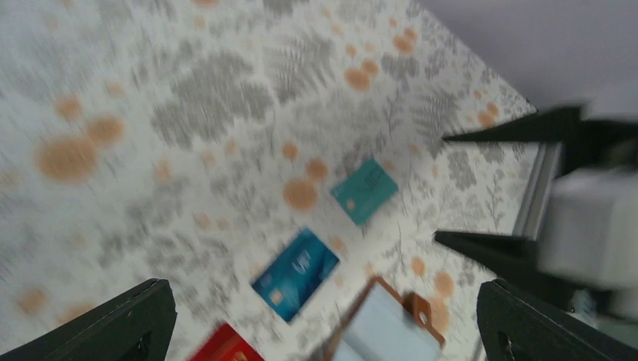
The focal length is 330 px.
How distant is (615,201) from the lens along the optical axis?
0.390ft

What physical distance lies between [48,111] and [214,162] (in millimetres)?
154

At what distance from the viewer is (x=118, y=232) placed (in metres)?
0.281

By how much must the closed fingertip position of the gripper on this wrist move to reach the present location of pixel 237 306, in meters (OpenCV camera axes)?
(-0.077, 0.080, 0.197)

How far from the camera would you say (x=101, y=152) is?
302 millimetres

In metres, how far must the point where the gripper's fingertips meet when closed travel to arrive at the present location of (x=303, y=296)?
0.237

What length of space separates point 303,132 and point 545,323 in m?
0.352

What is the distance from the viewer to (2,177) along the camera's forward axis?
0.871 feet

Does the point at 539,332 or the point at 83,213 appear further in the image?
the point at 83,213

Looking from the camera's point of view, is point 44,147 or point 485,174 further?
point 485,174

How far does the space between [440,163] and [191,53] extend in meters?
0.362

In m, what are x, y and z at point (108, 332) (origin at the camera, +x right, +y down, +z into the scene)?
(-0.045, 0.032, 0.068)

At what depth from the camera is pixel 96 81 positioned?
0.329 metres

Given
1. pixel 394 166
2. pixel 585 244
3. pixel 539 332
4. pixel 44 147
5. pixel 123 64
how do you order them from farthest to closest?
pixel 394 166 > pixel 123 64 > pixel 44 147 > pixel 585 244 > pixel 539 332

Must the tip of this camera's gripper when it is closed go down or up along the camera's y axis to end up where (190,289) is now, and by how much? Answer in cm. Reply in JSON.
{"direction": "down", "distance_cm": 6.2}

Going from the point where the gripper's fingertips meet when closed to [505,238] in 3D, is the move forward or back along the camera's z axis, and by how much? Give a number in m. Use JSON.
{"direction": "forward", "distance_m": 0.140}

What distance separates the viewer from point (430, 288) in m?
0.377

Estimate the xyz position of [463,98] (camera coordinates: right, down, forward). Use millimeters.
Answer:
(248, -140, 561)

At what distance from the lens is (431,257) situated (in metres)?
0.396

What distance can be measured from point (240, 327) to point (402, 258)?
0.195 meters

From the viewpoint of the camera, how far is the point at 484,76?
0.619 m

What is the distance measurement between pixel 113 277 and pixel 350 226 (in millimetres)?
232

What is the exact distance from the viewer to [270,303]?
304 millimetres

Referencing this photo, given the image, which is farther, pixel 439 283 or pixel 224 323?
pixel 439 283

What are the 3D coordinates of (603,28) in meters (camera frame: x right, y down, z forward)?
(0.502, -0.268, 0.573)

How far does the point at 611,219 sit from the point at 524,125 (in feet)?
0.268

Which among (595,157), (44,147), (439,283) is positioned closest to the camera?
(595,157)
